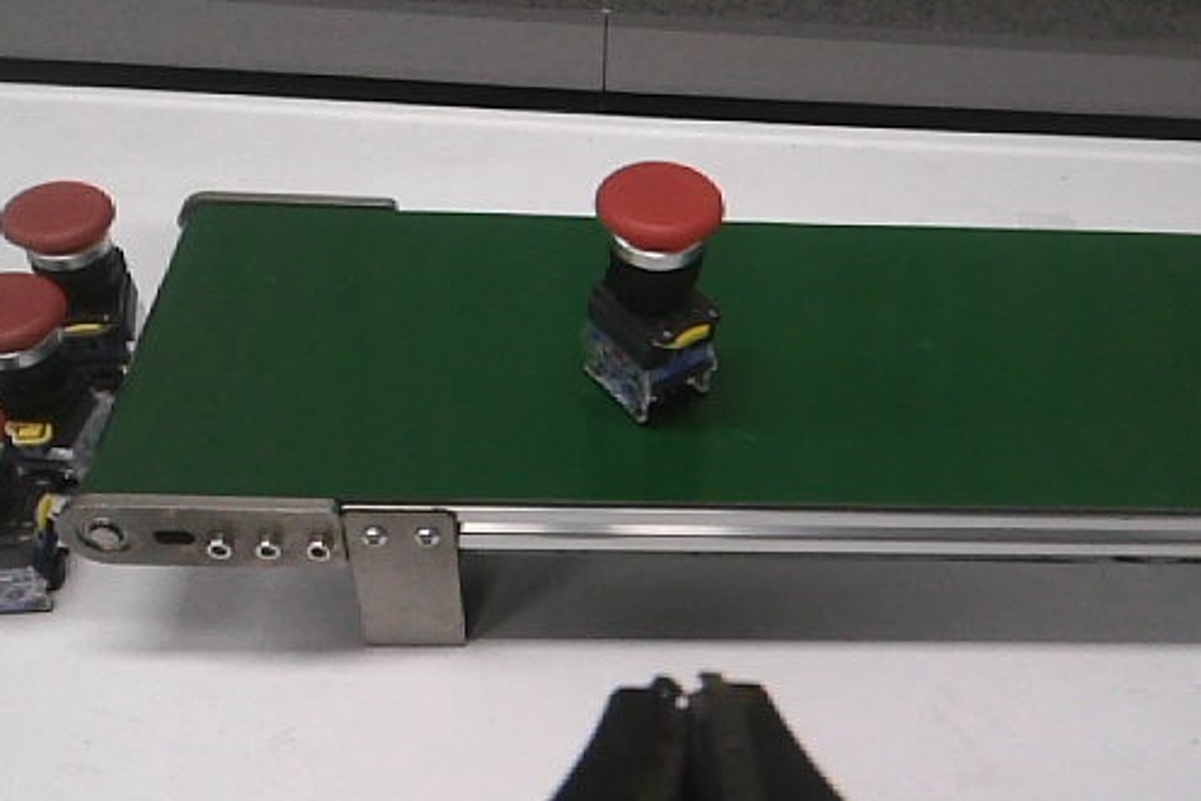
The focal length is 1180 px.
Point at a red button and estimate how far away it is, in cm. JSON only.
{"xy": [664, 206], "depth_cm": 34.7}
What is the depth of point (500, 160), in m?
0.597
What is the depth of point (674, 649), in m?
0.410
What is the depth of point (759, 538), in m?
0.368
